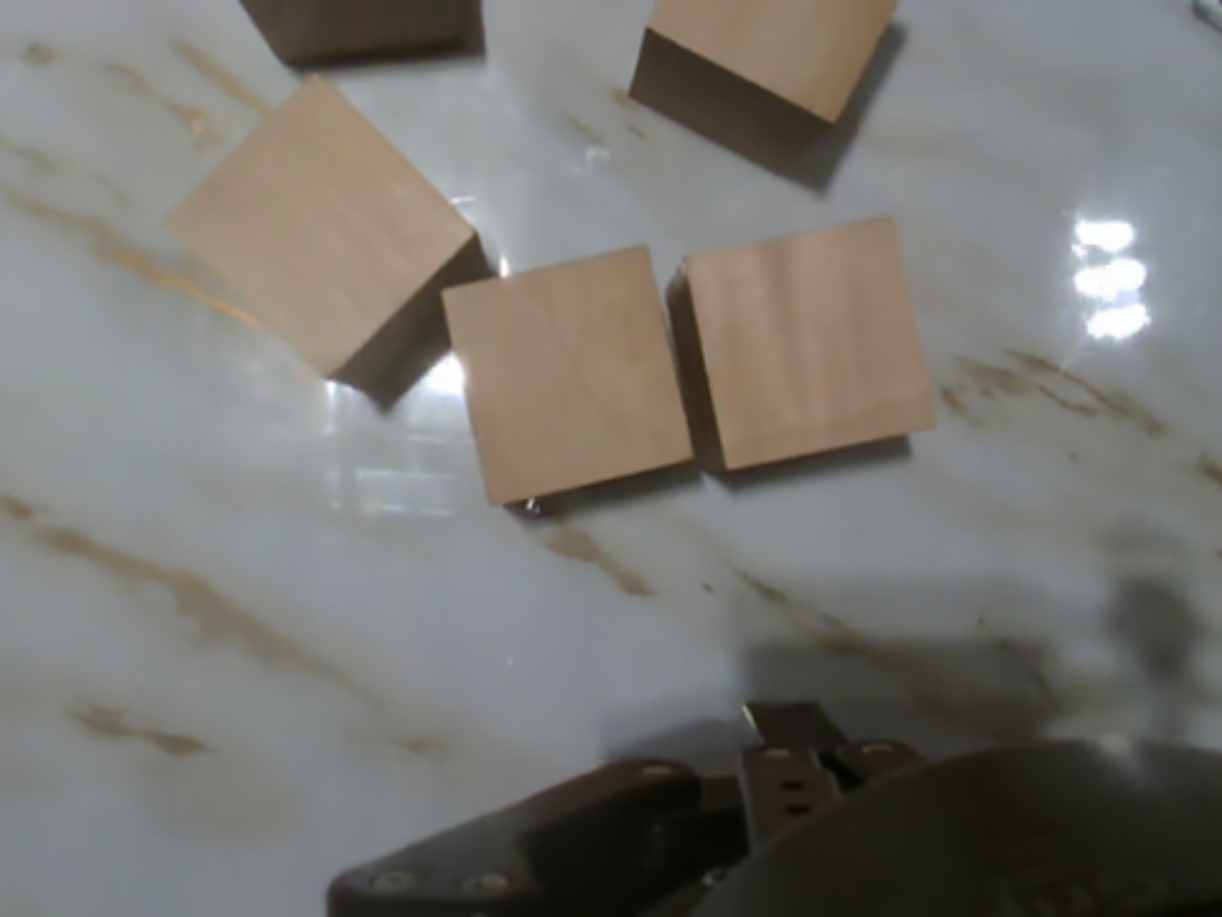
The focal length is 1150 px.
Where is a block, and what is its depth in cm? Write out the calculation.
Location: (558, 329)
Opposite edges: (545, 268), (593, 481)
Apparent size = √((593 − 545)² + (481 − 268)²) = 218 px
Actual size ≈ 5.9 cm
Depth = focal length × actual size / apparent size = 1150 × 5.9 / 218 = 31.1 cm
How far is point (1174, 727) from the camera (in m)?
0.376
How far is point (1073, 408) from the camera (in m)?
0.375
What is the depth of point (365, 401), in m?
0.365
